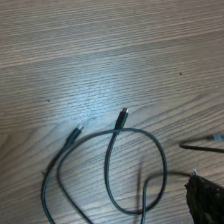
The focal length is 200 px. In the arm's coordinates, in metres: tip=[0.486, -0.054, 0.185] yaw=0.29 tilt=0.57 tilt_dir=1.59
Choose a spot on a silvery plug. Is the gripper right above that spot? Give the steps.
Silvery plug: at (221, 136)
Where the gripper would land: (68, 148)
Offset right in the picture ≈ 0.245 m
Offset up in the picture ≈ 0.016 m
Picture right, in the arm's axes = (cos(yaw), sin(yaw)) = (cos(0.29), sin(0.29)) = (0.958, 0.286)
Picture up, in the arm's axes = (-sin(yaw), cos(yaw)) = (-0.286, 0.958)
Move = offset right × picture right + offset up × picture up = 0.245 × (0.958, 0.286) + 0.016 × (-0.286, 0.958) = (0.230, 0.085) m
Goal = tip + move = (0.486, -0.054) + (0.230, 0.085) = (0.716, 0.031) m
Distance to move = √(0.230² + 0.085²) = 0.245 m
Lined up (within 0.02 m)? 0.245 ≥ 0.02, so no
